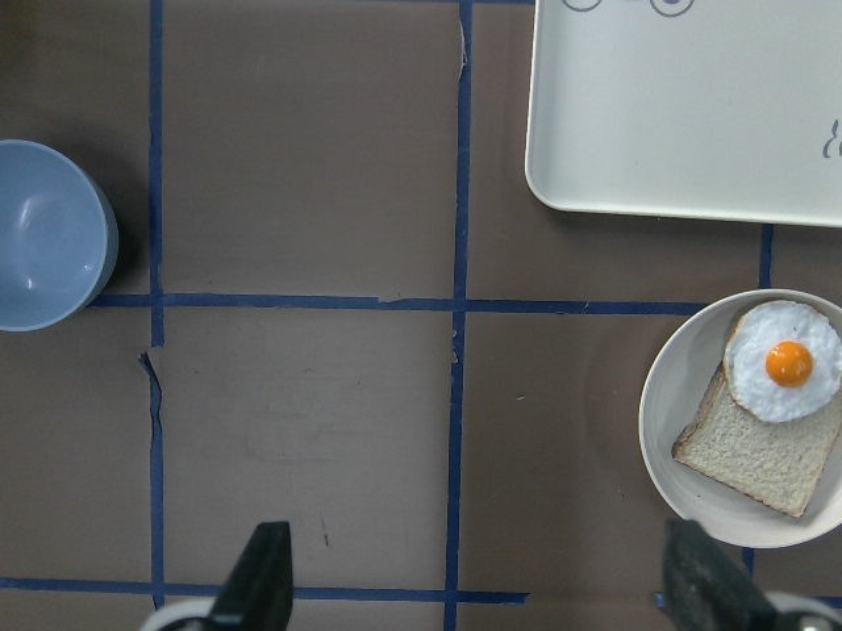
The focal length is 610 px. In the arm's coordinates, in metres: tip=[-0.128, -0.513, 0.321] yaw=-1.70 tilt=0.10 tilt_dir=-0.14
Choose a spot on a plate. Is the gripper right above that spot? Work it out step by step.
Plate: pixel (732, 518)
Where the gripper would land: (443, 382)
Offset right in the image: about 0.223 m
Offset up in the image: about -0.108 m
Image right, in the arm's axes = (cos(yaw), sin(yaw)) = (cos(-1.70), sin(-1.70)) = (-0.129, -0.992)
Image up, in the arm's axes = (-sin(yaw), cos(yaw)) = (0.992, -0.129)
Move = offset right * image right + offset up * image up = 0.223 * (-0.129, -0.992) + (-0.108) * (0.992, -0.129) = (-0.136, -0.207) m
New position = tip + move = (-0.128, -0.513) + (-0.136, -0.207) = (-0.264, -0.720) m
Length of the move = sqrt((-0.136)^2 + (-0.207)^2) = 0.248 m
Lined up (within 0.02 m)? 0.248 >= 0.02, so no
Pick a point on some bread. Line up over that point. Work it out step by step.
Bread: pixel (770, 460)
Where the gripper would land: (443, 382)
Offset right in the image: about 0.249 m
Offset up in the image: about -0.061 m
Image right, in the arm's axes = (cos(yaw), sin(yaw)) = (cos(-1.70), sin(-1.70)) = (-0.129, -0.992)
Image up, in the arm's axes = (-sin(yaw), cos(yaw)) = (0.992, -0.129)
Move = offset right * image right + offset up * image up = 0.249 * (-0.129, -0.992) + (-0.061) * (0.992, -0.129) = (-0.093, -0.239) m
New position = tip + move = (-0.128, -0.513) + (-0.093, -0.239) = (-0.221, -0.752) m
Length of the move = sqrt((-0.093)^2 + (-0.239)^2) = 0.256 m
Lined up before the move (within 0.02 m)? 0.256 >= 0.02, so no
